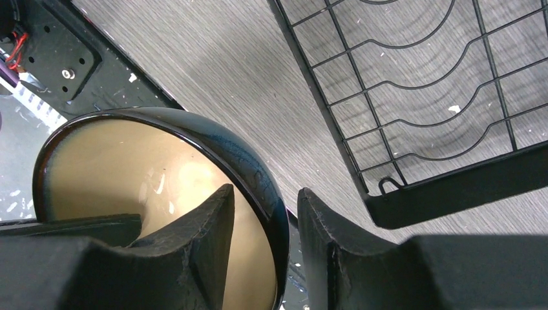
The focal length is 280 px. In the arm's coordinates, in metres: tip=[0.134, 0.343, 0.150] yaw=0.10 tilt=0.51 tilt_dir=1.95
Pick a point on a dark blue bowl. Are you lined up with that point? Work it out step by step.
Dark blue bowl: pixel (214, 140)
Spot straight below the gripper: (289, 125)
Offset right in the picture ~ -0.014 m
Offset up in the picture ~ 0.040 m (as if seen from straight overhead; perspective puts the point's pixel below the landing spot)
Picture right, in the arm's axes = (cos(yaw), sin(yaw)) = (cos(0.10), sin(0.10)) = (0.995, 0.100)
Picture up, in the arm's axes = (-sin(yaw), cos(yaw)) = (-0.100, 0.995)
Move = offset right * picture right + offset up * picture up = -0.014 * (0.995, 0.100) + 0.040 * (-0.100, 0.995) = (-0.018, 0.038) m
Target = tip + move = (0.134, 0.343) + (-0.018, 0.038) = (0.116, 0.381) m
Distance to move = sqrt((-0.018)**2 + 0.038**2) = 0.042 m
Lined up (within 0.02 m)? 0.042 >= 0.02, so no
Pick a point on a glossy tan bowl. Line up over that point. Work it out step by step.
Glossy tan bowl: pixel (141, 161)
Spot straight below the gripper: (289, 125)
Offset right in the picture ~ -0.070 m
Offset up in the picture ~ 0.014 m (as if seen from straight overhead; perspective puts the point's pixel below the landing spot)
Picture right, in the arm's axes = (cos(yaw), sin(yaw)) = (cos(0.10), sin(0.10)) = (0.995, 0.100)
Picture up, in the arm's axes = (-sin(yaw), cos(yaw)) = (-0.100, 0.995)
Move = offset right * picture right + offset up * picture up = -0.070 * (0.995, 0.100) + 0.014 * (-0.100, 0.995) = (-0.071, 0.007) m
Target = tip + move = (0.134, 0.343) + (-0.071, 0.007) = (0.063, 0.350) m
Distance to move = sqrt((-0.071)**2 + 0.007**2) = 0.071 m
Already lined up (within 0.02 m)? 0.071 >= 0.02, so no
